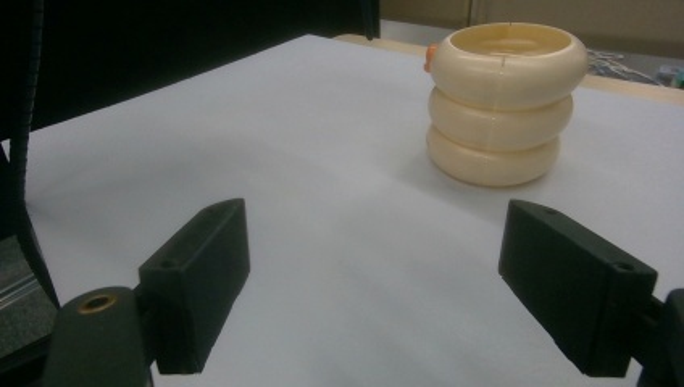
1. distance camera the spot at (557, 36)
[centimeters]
24.8 cm
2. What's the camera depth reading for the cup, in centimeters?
22.2 cm
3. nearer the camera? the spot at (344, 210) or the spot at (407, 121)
The spot at (344, 210)
